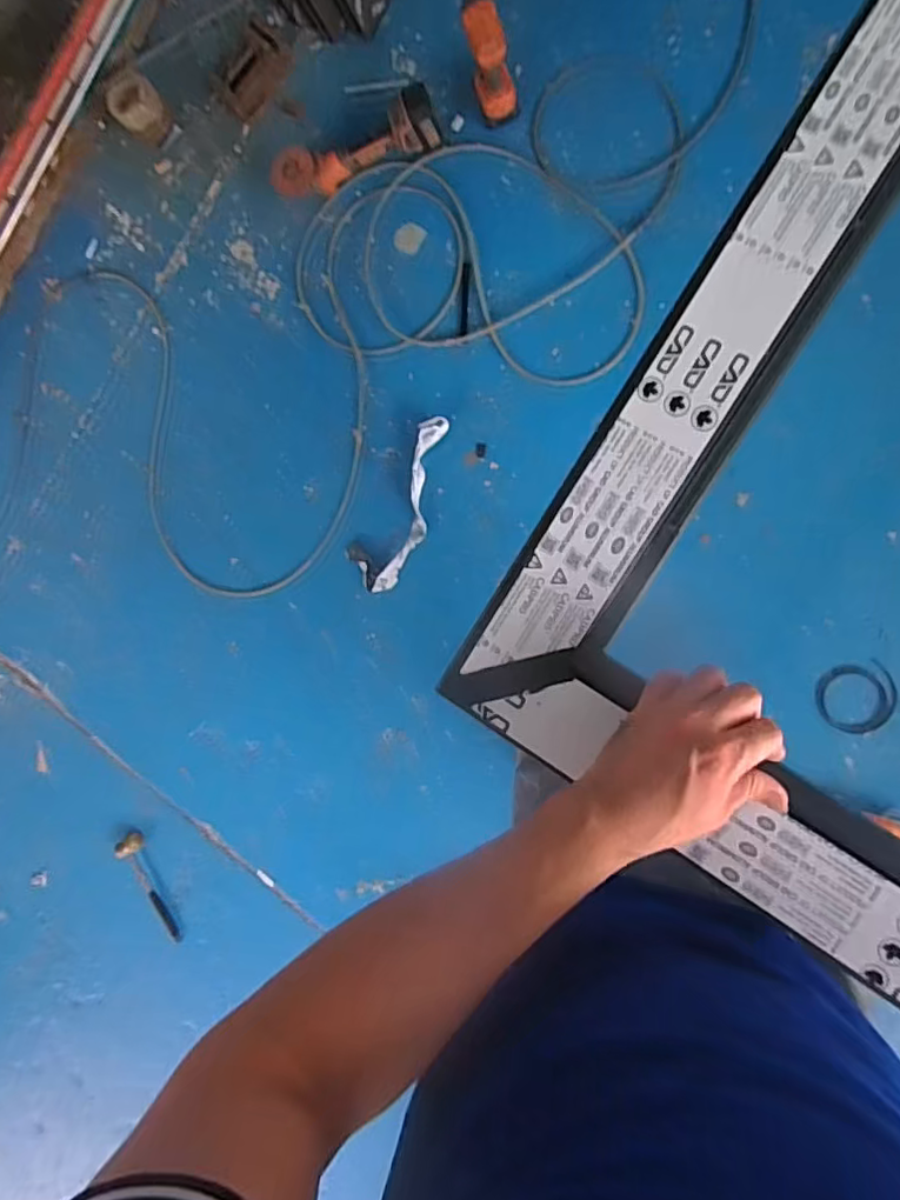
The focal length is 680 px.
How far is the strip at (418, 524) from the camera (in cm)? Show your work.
Endpoints: (449, 423), (362, 583)
True span ≈ 38.6 cm
Apparent span = √((449 − 362)² + (583 − 423)²) = 182 px
Depth = focal length × true span / apparent span = 680 × 38.6 / 182 = 144.2 cm
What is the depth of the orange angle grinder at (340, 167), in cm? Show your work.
Endpoints: (275, 190), (434, 111)
True span ≈ 37.5 cm
Apparent span = √((434 − 275)² + (190 − 111)²) = 178 px
Depth = focal length × true span / apparent span = 680 × 37.5 / 178 = 143.3 cm
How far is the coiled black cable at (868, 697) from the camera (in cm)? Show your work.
Endpoints: (813, 698), (898, 698)
True span ≈ 16.0 cm
Apparent span = 898 − 813 = 85 px
Depth = focal length × true span / apparent span = 680 × 16.0 / 85 = 128.0 cm
